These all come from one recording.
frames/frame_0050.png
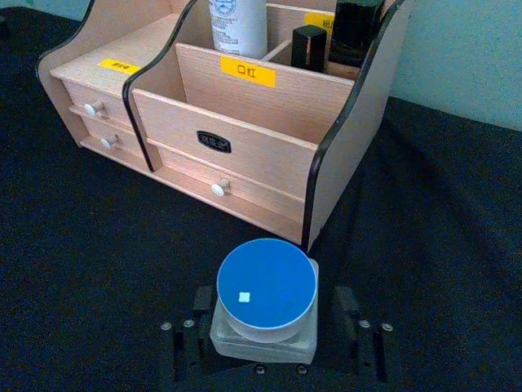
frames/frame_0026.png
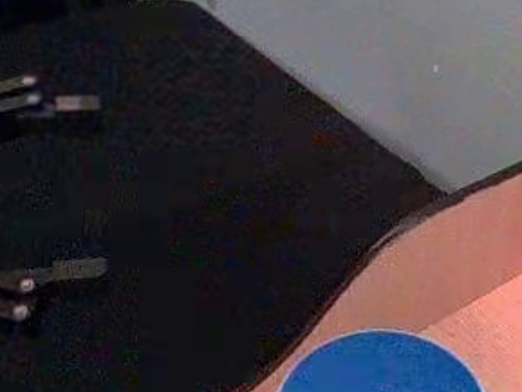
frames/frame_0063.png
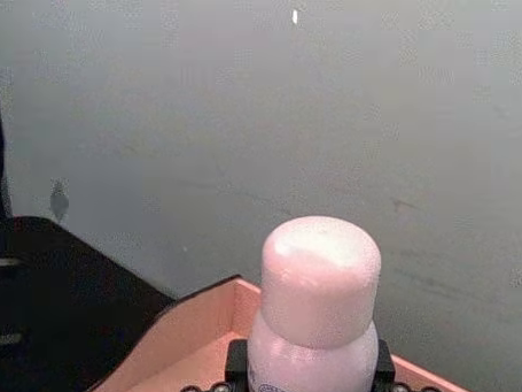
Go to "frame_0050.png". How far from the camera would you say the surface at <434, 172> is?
295 mm
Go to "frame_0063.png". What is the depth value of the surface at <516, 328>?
327 mm
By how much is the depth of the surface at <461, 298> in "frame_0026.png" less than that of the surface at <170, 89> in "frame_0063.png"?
284 mm
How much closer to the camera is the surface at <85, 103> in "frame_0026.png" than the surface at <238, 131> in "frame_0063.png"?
181 mm
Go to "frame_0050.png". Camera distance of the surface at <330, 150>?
188 mm
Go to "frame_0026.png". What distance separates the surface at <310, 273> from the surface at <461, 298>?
161 mm
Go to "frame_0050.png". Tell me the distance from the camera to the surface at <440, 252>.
239 mm
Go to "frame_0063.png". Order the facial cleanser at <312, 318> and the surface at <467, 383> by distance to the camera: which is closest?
The facial cleanser at <312, 318>
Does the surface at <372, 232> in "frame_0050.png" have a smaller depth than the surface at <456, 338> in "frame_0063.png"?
Yes
